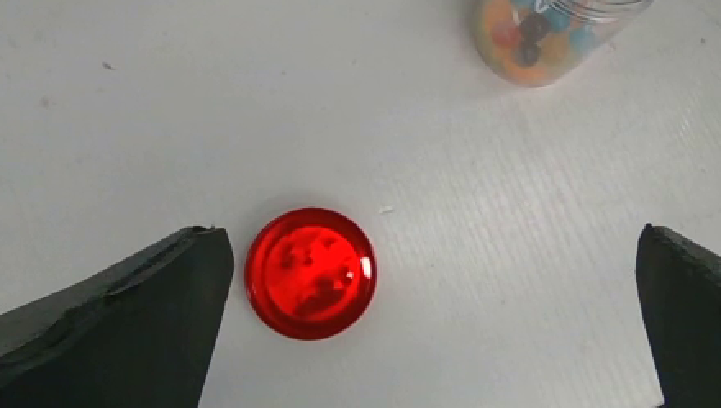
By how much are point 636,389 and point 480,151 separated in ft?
0.497

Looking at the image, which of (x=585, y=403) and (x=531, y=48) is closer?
(x=531, y=48)

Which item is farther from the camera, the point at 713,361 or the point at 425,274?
the point at 425,274

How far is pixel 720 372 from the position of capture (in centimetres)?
10.1

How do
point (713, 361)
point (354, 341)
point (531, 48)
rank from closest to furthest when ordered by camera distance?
point (713, 361) < point (531, 48) < point (354, 341)

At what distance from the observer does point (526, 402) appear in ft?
1.215

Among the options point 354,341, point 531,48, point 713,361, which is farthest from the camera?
point 354,341

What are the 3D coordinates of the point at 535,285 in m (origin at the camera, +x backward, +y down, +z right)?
(-0.375, 0.043, 0.093)

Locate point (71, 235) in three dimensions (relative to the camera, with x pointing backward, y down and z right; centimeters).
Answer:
(-37.2, 1.5, -14.3)

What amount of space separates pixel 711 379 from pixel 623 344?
288 mm

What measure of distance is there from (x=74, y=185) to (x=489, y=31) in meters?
0.225

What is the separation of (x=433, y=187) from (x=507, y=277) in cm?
6.2

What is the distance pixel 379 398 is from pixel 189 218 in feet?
0.436

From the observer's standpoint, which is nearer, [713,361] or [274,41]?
[713,361]

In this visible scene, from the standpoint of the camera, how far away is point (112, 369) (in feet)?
0.341

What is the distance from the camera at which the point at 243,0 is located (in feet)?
1.263

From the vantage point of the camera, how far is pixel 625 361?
37.3cm

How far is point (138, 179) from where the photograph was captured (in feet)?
1.230

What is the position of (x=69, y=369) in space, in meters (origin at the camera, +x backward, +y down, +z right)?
(-0.093, 0.020, -0.035)

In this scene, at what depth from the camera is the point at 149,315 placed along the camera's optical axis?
0.380 feet

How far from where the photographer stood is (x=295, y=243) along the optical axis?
0.365m

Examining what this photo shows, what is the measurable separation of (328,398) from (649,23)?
0.272 m

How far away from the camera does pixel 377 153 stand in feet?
1.245
